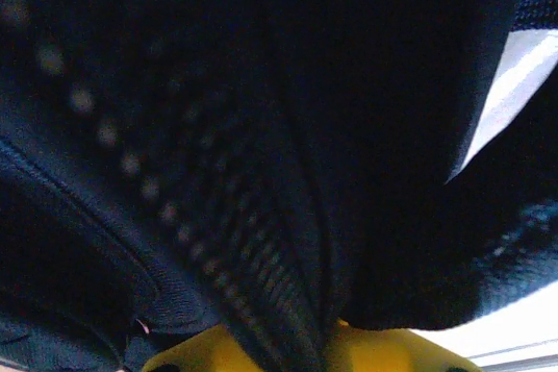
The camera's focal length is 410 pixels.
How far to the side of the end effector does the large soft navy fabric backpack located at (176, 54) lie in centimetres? 1.4 cm to the left, roughly.
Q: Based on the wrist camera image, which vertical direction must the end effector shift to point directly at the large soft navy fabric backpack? Camera frame says up.
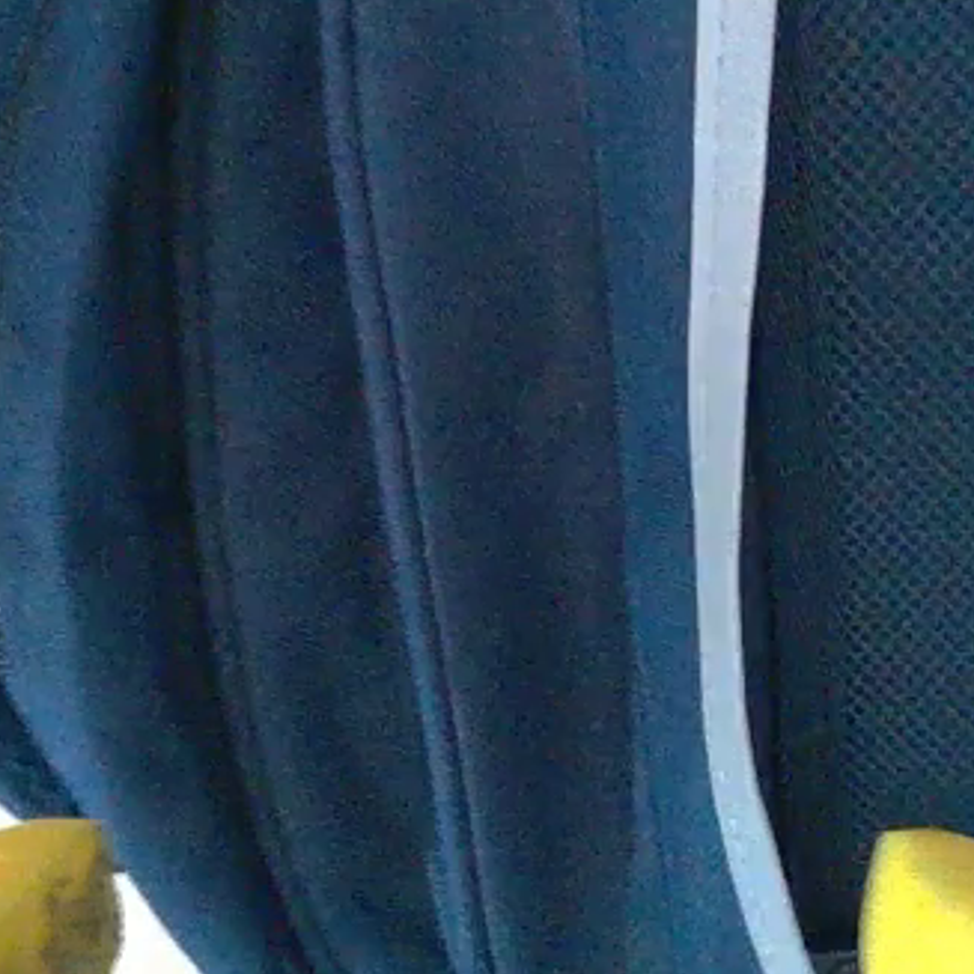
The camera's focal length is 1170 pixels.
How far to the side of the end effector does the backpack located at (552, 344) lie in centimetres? 0.8 cm to the right, roughly.
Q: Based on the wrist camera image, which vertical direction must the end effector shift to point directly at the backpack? Camera frame says up.
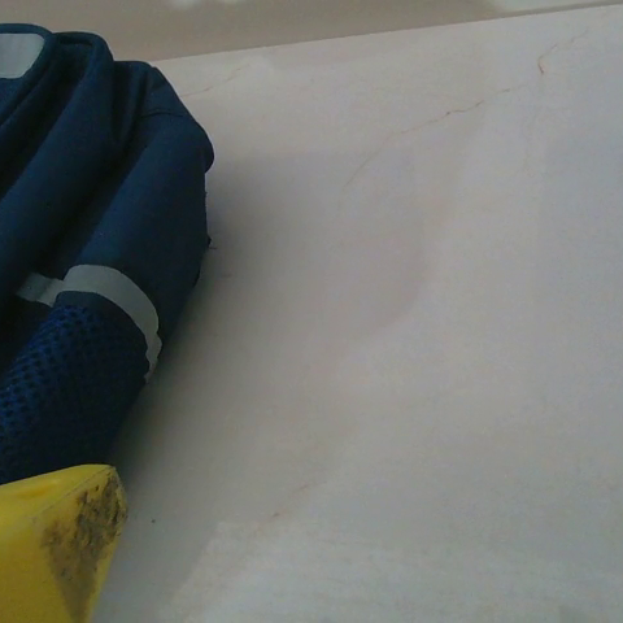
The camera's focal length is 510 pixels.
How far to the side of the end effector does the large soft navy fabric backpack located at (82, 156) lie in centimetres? 10.9 cm to the left, roughly.
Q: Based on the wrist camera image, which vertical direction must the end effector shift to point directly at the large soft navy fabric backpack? Camera frame says up.
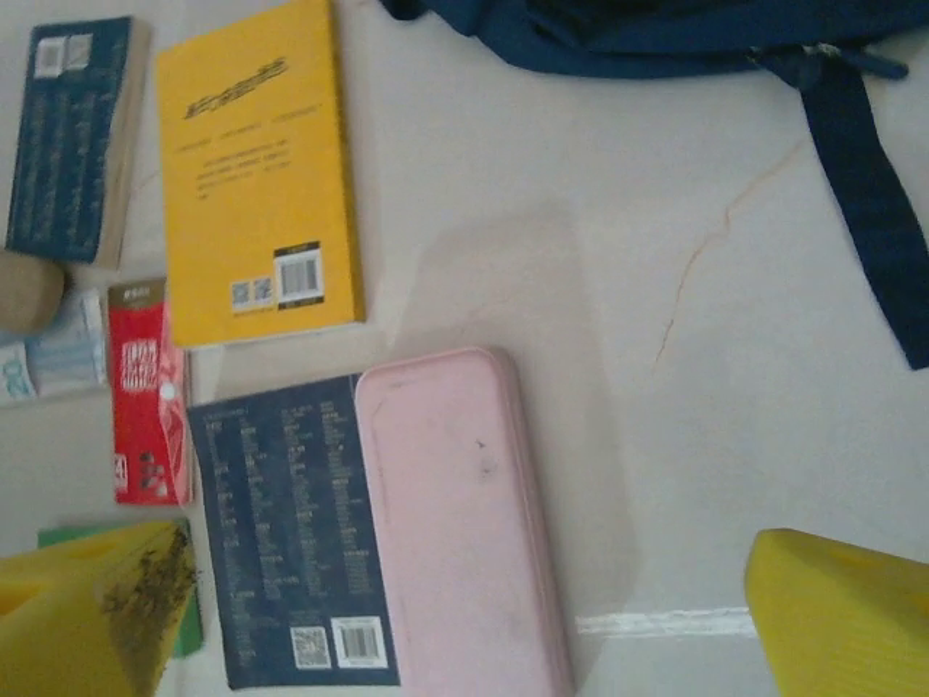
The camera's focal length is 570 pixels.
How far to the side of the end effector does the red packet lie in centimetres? 22.8 cm to the left, roughly.
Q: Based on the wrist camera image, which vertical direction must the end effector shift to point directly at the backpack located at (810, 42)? Camera frame says up.
